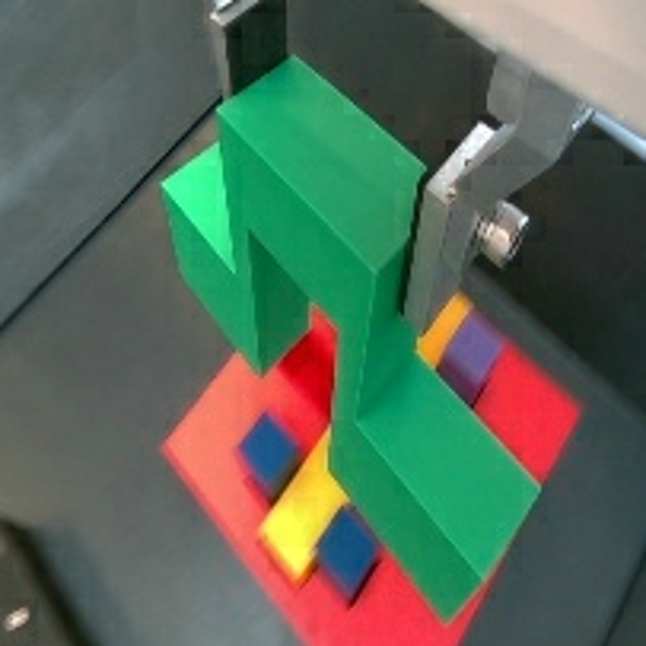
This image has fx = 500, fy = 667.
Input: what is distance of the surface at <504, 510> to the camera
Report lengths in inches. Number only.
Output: 5.9
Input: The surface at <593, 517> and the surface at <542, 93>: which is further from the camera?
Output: surface at <593, 517>
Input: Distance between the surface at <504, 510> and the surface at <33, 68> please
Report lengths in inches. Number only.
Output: 20.7
